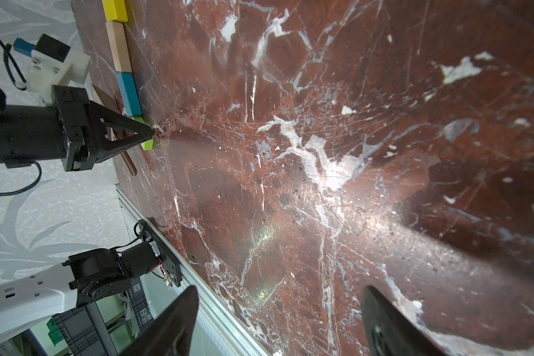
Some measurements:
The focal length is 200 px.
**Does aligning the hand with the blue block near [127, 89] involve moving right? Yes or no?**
No.

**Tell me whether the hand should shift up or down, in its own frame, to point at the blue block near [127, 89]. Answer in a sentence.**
In the gripper's frame, pointing straight at the blue block near [127, 89] requires the gripper to move up.

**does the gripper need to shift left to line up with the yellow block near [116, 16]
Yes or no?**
Yes.

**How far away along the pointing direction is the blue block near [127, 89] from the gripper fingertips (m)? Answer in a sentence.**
Moving straight along its axis, the tool tip reaches the level of the blue block near [127, 89] after 0.276 m.

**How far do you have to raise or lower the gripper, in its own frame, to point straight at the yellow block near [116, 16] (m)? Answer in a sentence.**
The up/down move of the end effector in its own frame that lines it up with the yellow block near [116, 16] is 0.151 m up.

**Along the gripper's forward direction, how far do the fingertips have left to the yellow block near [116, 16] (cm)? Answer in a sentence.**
The approach-axis offset between the TCP and the yellow block near [116, 16] is 26.9 cm.

